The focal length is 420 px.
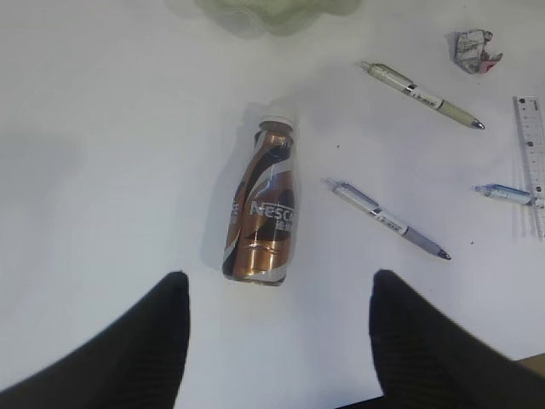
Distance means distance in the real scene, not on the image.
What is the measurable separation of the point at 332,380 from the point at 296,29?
1.160ft

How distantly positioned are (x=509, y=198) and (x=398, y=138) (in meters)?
0.132

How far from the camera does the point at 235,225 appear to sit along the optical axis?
1.202 feet

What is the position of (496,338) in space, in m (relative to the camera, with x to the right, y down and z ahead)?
(0.226, 0.150, 0.429)

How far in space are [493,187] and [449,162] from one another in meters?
0.053

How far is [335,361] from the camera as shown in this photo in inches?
15.99

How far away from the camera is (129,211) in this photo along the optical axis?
398 millimetres

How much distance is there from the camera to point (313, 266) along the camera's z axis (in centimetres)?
41.4

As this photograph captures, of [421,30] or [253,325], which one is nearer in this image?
[253,325]

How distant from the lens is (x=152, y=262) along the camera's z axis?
39.5 centimetres

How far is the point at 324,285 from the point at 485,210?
0.190 meters

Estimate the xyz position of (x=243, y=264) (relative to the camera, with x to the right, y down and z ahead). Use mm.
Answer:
(-26, 62, 351)

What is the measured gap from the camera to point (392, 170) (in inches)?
17.14

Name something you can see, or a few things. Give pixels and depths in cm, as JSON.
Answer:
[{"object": "brown Nescafe coffee bottle", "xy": [262, 207], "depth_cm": 35.8}]

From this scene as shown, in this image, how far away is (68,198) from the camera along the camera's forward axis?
0.392 metres

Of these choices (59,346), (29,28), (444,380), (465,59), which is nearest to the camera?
(444,380)

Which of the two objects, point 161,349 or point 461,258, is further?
point 461,258

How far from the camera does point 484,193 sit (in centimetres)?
44.4
